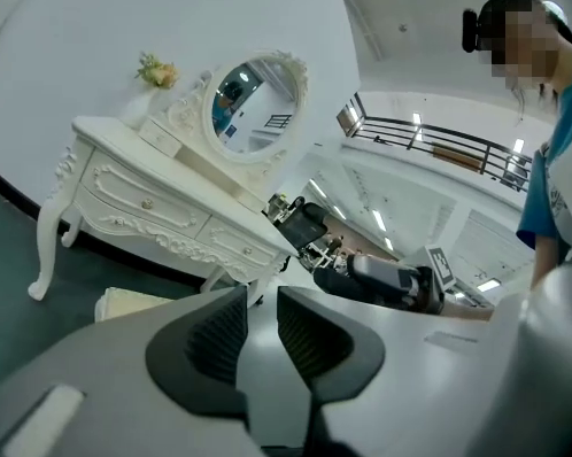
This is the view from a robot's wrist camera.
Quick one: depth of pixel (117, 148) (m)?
0.27m
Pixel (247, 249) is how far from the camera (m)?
0.68m
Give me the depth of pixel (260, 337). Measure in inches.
52in
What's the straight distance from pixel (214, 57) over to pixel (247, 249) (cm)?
88cm
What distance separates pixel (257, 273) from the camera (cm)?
79cm
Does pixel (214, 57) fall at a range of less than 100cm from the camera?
yes
